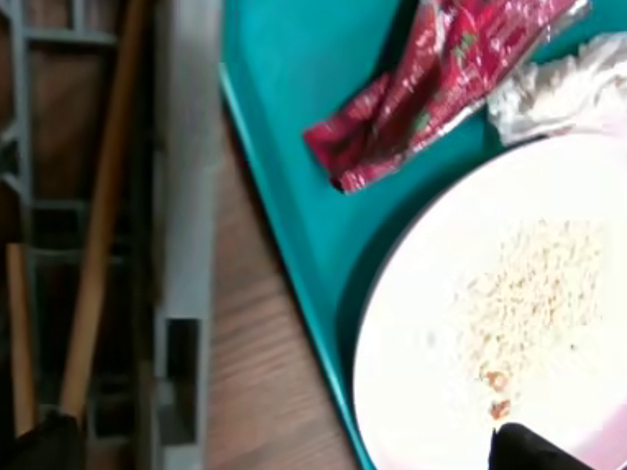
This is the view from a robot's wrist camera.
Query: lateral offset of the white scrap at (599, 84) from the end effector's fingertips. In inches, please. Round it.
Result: 5 inches right.
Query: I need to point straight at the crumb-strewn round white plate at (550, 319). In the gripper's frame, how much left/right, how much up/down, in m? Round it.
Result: 0.12 metres right, then 0.06 metres down.
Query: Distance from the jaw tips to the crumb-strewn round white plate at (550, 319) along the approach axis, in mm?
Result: 139 millimetres.
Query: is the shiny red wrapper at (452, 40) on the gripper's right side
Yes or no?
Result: Yes.
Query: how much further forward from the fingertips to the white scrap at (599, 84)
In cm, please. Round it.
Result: 13 centimetres.
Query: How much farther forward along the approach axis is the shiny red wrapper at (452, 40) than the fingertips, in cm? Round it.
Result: 12 centimetres.
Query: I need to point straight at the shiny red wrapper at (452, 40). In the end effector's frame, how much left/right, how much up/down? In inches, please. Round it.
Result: 2 inches right, then 2 inches up.
